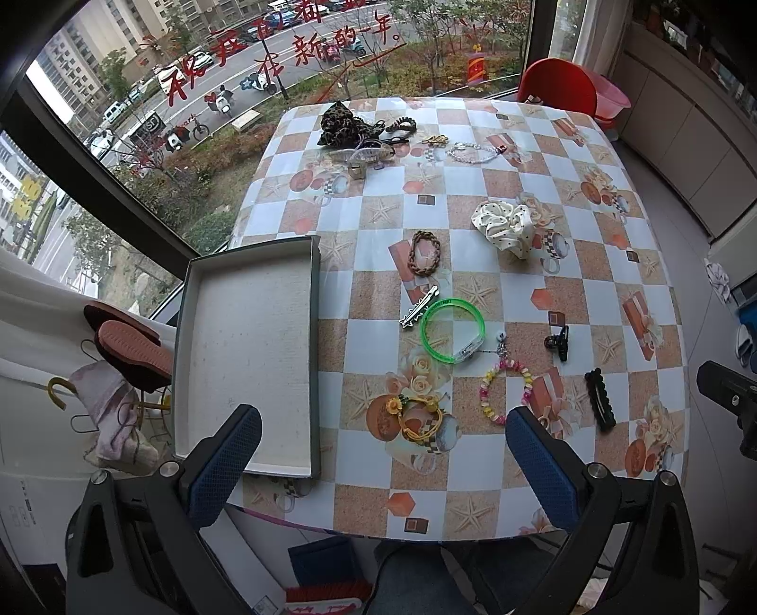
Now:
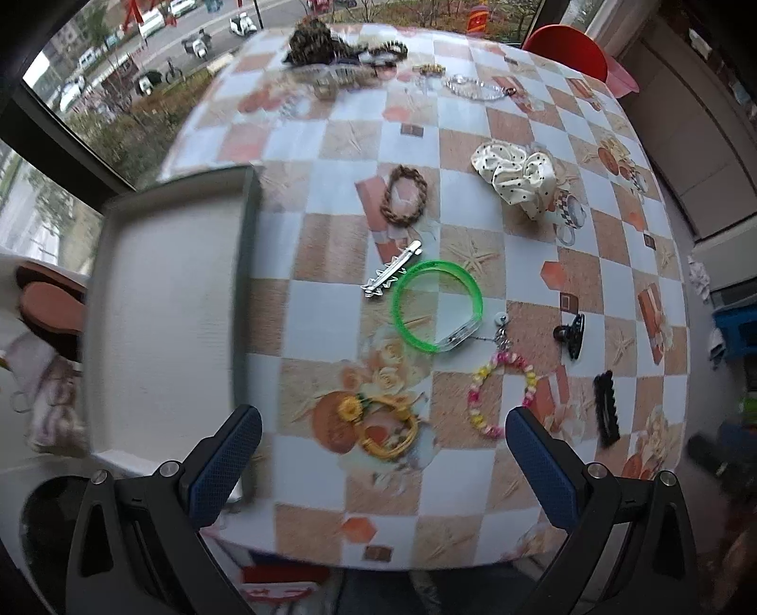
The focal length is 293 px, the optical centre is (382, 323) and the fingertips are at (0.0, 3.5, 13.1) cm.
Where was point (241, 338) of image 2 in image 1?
[315, 361]
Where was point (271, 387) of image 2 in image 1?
[337, 395]
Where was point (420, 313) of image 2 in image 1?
[441, 337]
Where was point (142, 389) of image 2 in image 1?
[228, 403]
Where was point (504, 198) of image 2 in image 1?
[497, 246]
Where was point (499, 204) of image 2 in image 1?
[494, 250]
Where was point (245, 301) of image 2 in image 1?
[316, 335]
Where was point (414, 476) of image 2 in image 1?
[442, 457]
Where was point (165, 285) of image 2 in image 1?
[248, 324]
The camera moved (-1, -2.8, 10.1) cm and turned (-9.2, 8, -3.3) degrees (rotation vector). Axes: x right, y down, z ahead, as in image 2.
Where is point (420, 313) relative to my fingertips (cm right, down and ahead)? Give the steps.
In image 1: (441, 337)
Lens distortion: small
With the camera's turn undone = (441, 337) rotated by (9.2, -8, 3.3) degrees = (400, 292)
Disparity in y = 292 - 313 = -21 px
Pixels from centre = 292 - 323 = -31 px
Depth = (focal length × move down - pixels from centre × move ahead) / disparity = (293 × (-2.8) - (-31) × 10.1) / (-21) = (-820.4 - (-313.1)) / (-21) = -507.3 / (-21) = 24.2 cm
Right of the camera = (x - centre x) × depth / focal length = (420 - 382) × 24.2 / 293 = 3.1 cm
Down from the camera = (y - centre y) × depth / focal length = (313 - 323) × 24.2 / 293 = -0.8 cm
From the fingertips = (right, down, depth) - fingertips = (3.1, -0.8, 24.2) - (0.0, 3.5, 13.1) = (3.1, -4.3, 11.1) cm
Between the fingers? no
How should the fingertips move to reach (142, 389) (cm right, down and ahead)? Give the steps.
In image 1: (228, 403)
Lens distortion: too large to triangulate
Estimated depth ≈ 21.6 cm
Right of the camera ≈ -24.3 cm
Down from the camera ≈ 6.6 cm
From the fingertips = (right, down, depth) - fingertips = (-24.3, 6.6, 21.6) - (0.0, 3.5, 13.1) = (-24.3, 3.1, 8.5) cm
Between the fingers? no
